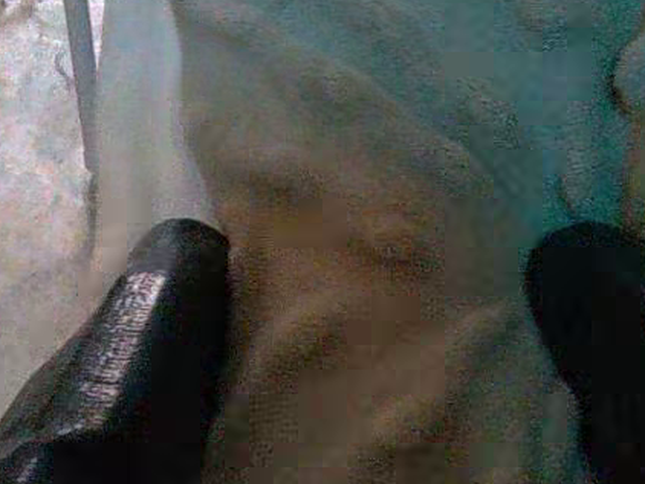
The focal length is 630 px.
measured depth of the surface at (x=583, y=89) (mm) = 93
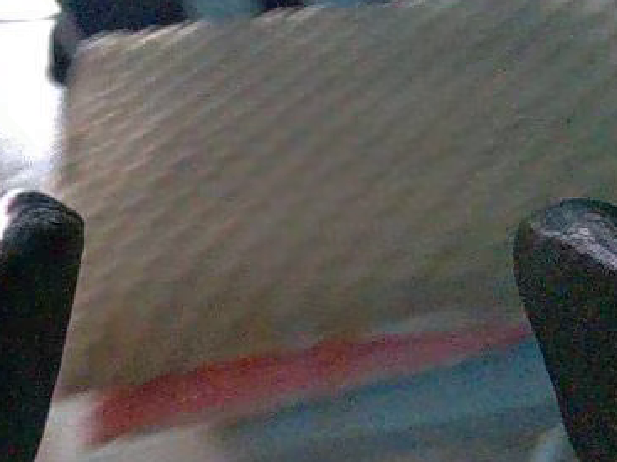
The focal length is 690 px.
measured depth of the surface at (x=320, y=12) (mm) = 489
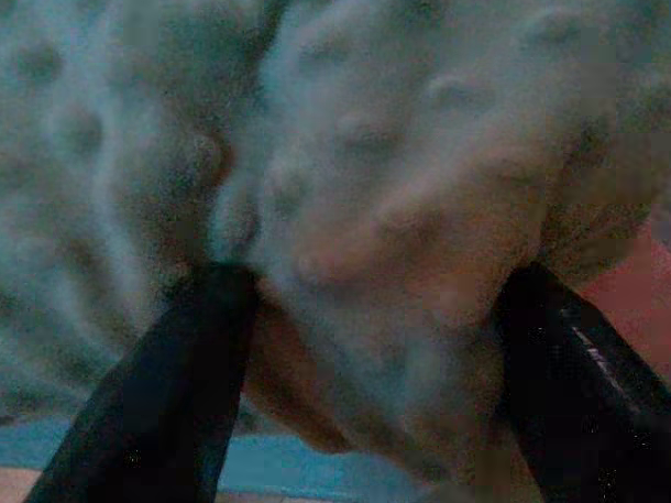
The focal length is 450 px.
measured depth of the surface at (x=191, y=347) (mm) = 68
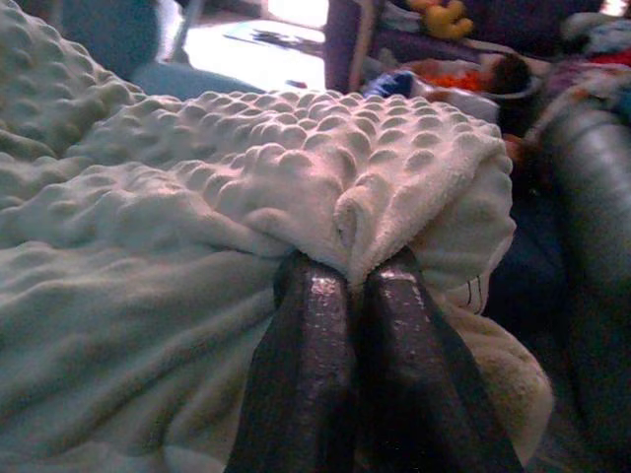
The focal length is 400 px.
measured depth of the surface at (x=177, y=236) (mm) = 104
